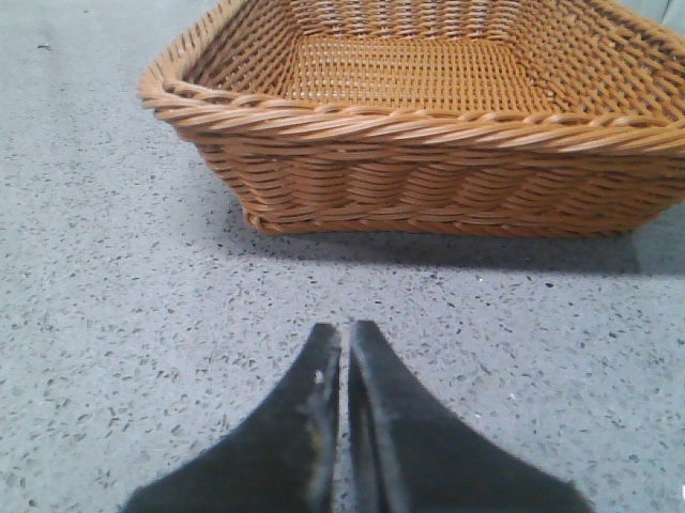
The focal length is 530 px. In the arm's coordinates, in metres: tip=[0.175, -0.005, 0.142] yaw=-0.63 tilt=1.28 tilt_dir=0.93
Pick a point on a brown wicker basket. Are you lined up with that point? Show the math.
Brown wicker basket: at (445, 117)
Spot straight below the gripper: (329, 483)
Error right in the image ≈ 0.034 m
Error up in the image ≈ 0.091 m
Image right, in the arm's axes = (cos(yaw), sin(yaw)) = (cos(-0.63), sin(-0.63)) = (0.808, -0.589)
Image up, in the arm's axes = (-sin(yaw), cos(yaw)) = (0.589, 0.808)
Move = error right × image right + error up × image up = 0.034 × (0.808, -0.589) + 0.091 × (0.589, 0.808) = (0.081, 0.054) m
Goal = tip + move = (0.175, -0.005) + (0.081, 0.054) = (0.256, 0.049) m
Length of the move = √(0.081² + 0.054²) = 0.097 m
Lined up (within 0.02 m)? 0.097 ≥ 0.02, so no
